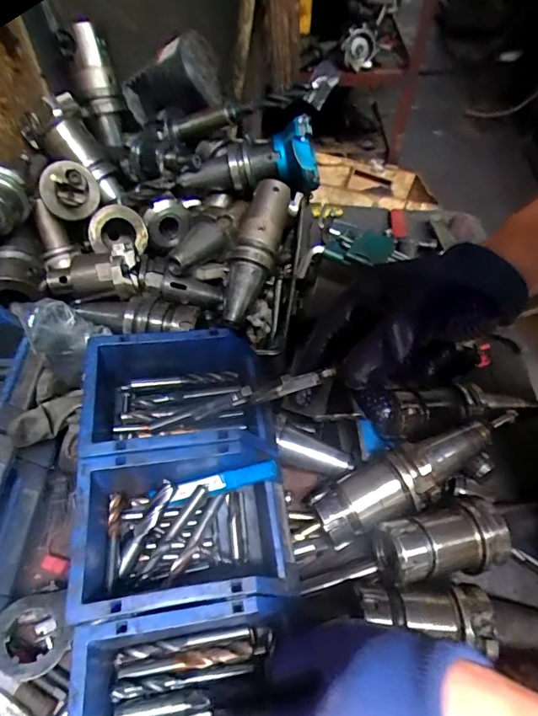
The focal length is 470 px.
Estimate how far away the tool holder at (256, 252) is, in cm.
53.3
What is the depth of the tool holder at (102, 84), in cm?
63.2
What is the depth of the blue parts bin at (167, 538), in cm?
35.2
